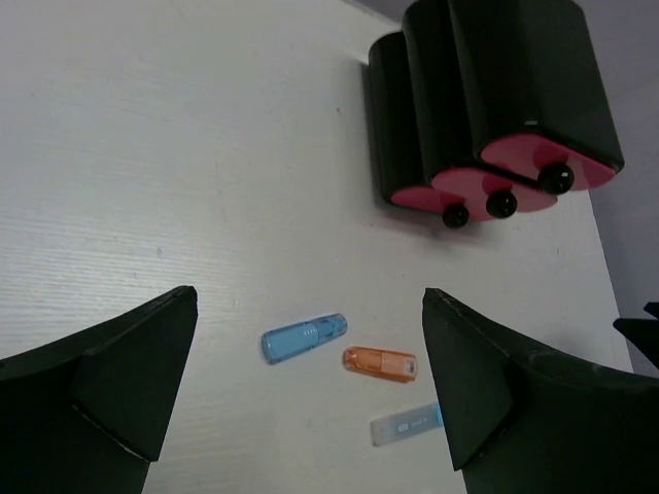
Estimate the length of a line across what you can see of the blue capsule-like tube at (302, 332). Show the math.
True size ~ 2.3 cm
Edges: (300, 324), (308, 349)
Size in pixels = sqrt((308 - 300)**2 + (349 - 324)**2) = 26 px
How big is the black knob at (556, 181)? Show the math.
True size ~ 3.0 cm
Edges: (551, 164), (561, 194)
Size in pixels = sqrt((561 - 551)**2 + (194 - 164)**2) = 32 px
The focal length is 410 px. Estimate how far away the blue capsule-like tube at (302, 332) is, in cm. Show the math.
Depth = focal length * true size / size in pixels = 410 * 2.3 / 26 = 36.3 cm
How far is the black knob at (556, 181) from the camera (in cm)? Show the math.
Depth = focal length * true size / size in pixels = 410 * 3.0 / 32 = 38.4 cm
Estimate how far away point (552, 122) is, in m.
0.332
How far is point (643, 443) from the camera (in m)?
0.050
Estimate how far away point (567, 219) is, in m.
0.697
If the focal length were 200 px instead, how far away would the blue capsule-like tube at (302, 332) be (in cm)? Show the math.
Depth = focal length * true size / size in pixels = 200 * 2.3 / 26 = 17.7 cm
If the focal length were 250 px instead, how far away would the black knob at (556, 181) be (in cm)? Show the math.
Depth = focal length * true size / size in pixels = 250 * 3.0 / 32 = 23.4 cm
